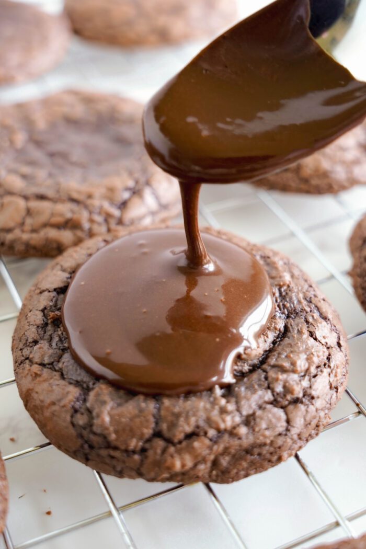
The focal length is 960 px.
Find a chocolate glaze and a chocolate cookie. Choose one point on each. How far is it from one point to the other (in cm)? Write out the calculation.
Chocolate glaze: pixel (166, 312), depth ≈ 23.2 cm
Chocolate cookie: pixel (185, 421), depth ≈ 22.2 cm
Offset across the image ≈ 2.5 cm
Depth offset = 23.2 - 22.2 = 1.0 cm
Total distance = √(offset across the image² + depth offset²) = √(2.5² + 1.0²) = 2.7 cm
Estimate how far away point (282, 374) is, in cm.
23.0
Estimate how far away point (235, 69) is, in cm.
23.4
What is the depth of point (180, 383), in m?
0.22
